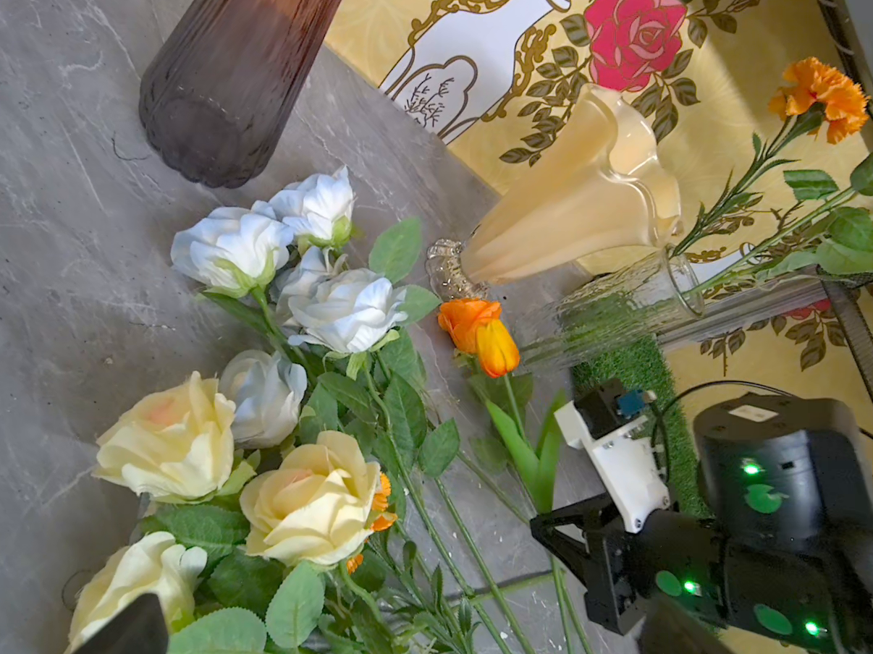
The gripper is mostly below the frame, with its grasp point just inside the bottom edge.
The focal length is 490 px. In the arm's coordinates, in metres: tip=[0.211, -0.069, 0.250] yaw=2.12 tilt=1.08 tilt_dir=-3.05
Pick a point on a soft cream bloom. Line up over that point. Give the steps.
Soft cream bloom: pixel (167, 446)
Spot straight below the gripper: (111, 604)
Offset right in the image ≈ -0.007 m (as if seen from straight overhead; perspective puts the point's pixel right of the landing spot)
Offset up in the image ≈ 0.065 m
Image right, in the arm's axes = (cos(yaw), sin(yaw)) = (cos(2.12), sin(2.12)) = (-0.522, 0.853)
Image up, in the arm's axes = (-sin(yaw), cos(yaw)) = (-0.853, -0.522)
Move = offset right × image right + offset up × image up = -0.007 × (-0.522, 0.853) + 0.065 × (-0.853, -0.522) = (-0.052, -0.040) m
New position = tip + move = (0.211, -0.069) + (-0.052, -0.040) = (0.159, -0.109) m
Distance to move = √((-0.052)² + (-0.040)²) = 0.066 m
Lined up before moving (within 0.02 m)? 0.066 ≥ 0.02, so no
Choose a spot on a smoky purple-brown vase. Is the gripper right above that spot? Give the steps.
Smoky purple-brown vase: pixel (225, 76)
Spot straight below the gripper: (111, 604)
Offset right in the image ≈ -0.015 m (as if seen from straight overhead; perspective puts the point's pixel right of the landing spot)
Offset up in the image ≈ 0.297 m
Image right, in the arm's axes = (cos(yaw), sin(yaw)) = (cos(2.12), sin(2.12)) = (-0.522, 0.853)
Image up, in the arm's axes = (-sin(yaw), cos(yaw)) = (-0.853, -0.522)
Move = offset right × image right + offset up × image up = -0.015 × (-0.522, 0.853) + 0.297 × (-0.853, -0.522) = (-0.246, -0.168) m
New position = tip + move = (0.211, -0.069) + (-0.246, -0.168) = (-0.035, -0.237) m
Distance to move = √((-0.246)² + (-0.168)²) = 0.298 m
Lined up (within 0.02 m)? 0.298 ≥ 0.02, so no
